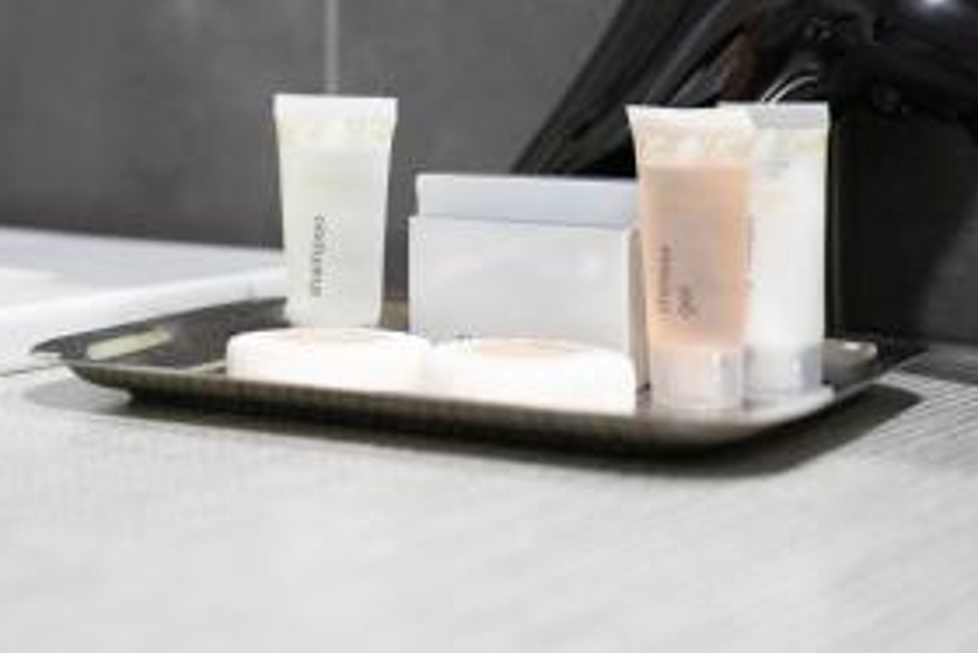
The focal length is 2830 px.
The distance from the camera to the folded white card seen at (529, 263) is 863 mm.
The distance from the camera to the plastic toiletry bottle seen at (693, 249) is 809 mm.
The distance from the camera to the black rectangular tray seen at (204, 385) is 841 mm.
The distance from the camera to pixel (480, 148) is 1105 mm.
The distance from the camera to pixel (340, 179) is 923 mm.
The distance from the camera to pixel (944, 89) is 916 mm.
